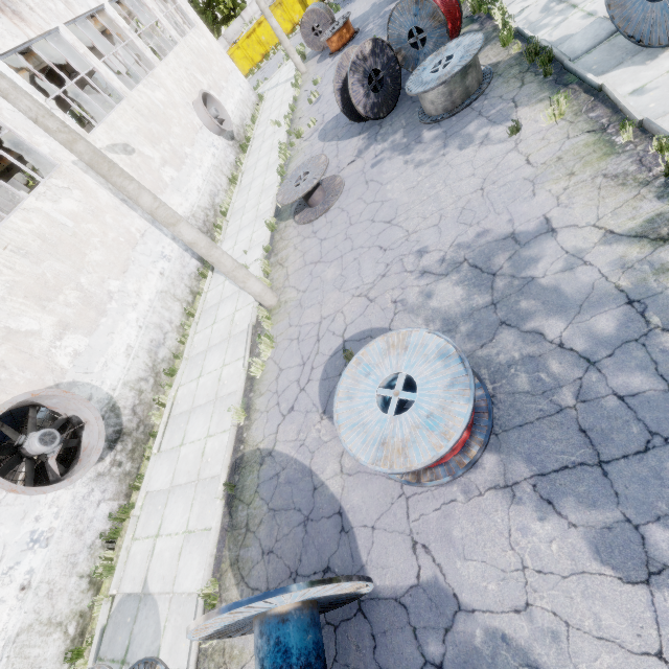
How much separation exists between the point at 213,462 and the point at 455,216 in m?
7.46

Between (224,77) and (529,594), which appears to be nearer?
(529,594)

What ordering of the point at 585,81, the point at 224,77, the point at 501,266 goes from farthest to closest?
the point at 224,77
the point at 585,81
the point at 501,266

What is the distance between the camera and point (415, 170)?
339 inches

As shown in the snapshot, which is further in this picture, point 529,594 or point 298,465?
point 298,465

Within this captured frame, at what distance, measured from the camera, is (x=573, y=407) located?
4.09 m

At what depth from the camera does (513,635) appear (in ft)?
11.2

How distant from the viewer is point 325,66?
62.8 feet

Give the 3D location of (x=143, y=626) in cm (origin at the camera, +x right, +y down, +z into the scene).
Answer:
(-360, 551, 630)

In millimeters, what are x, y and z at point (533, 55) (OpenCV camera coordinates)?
(4697, -6571, 7891)

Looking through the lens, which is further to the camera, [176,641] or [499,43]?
[499,43]

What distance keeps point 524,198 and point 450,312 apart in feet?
8.49

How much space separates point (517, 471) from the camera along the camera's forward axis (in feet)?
13.4

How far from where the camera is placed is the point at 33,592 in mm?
6703

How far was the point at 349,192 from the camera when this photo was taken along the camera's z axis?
10.1 meters

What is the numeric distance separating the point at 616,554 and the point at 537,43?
1023 cm

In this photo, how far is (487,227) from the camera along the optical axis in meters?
6.29

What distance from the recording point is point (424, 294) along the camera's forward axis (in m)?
6.37

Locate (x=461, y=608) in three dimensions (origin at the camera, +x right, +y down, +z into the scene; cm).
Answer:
(143, 308, 376)

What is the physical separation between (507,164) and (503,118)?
66.7 inches

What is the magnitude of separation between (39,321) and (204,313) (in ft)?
14.6

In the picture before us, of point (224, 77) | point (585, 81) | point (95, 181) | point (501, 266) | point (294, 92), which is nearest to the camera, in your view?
point (501, 266)

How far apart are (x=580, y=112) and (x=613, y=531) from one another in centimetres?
710
